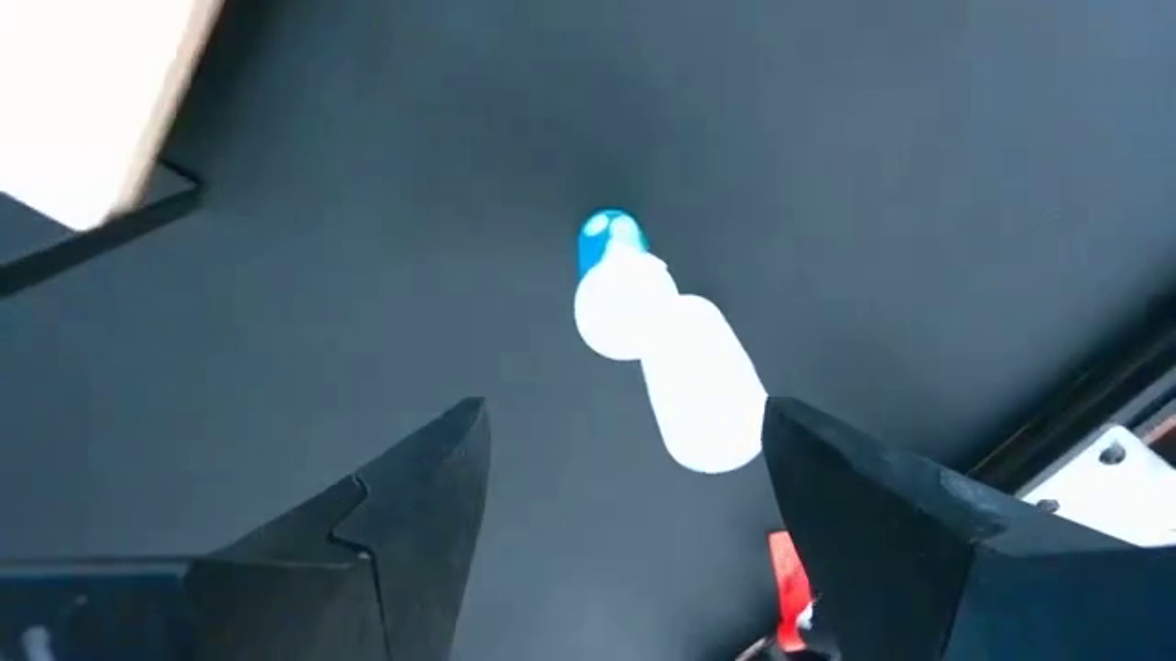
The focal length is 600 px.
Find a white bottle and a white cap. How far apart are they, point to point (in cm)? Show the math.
White bottle: pixel (708, 397), depth ≈ 16.0 cm
White cap: pixel (612, 257), depth ≈ 17.9 cm
Difference in the image plane ≈ 4.7 cm
Depth difference = 17.9 − 16.0 = 1.9 cm
Straight-line distance = √(difference in the image plane² + depth difference²) = √(4.7² + 1.9²) = 5.1 cm
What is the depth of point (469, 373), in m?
0.225
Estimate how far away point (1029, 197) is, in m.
0.201
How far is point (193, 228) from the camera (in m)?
0.199
